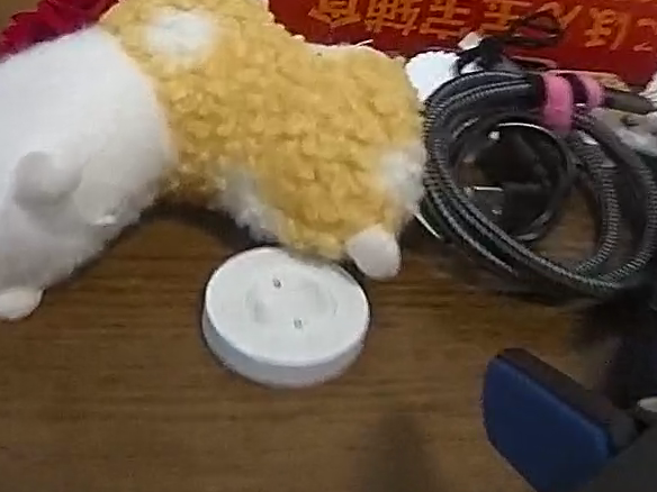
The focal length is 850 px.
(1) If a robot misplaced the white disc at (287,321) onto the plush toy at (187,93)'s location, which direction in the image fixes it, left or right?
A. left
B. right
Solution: B
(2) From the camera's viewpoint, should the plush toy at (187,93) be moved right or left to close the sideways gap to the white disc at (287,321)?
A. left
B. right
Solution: B
